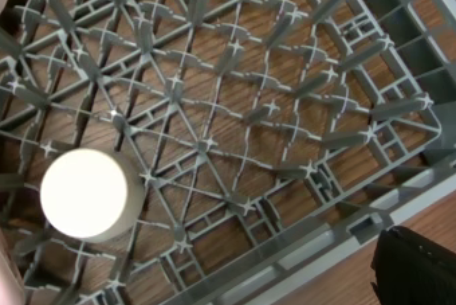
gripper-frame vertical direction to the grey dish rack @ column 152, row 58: down
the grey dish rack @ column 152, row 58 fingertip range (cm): 32.1
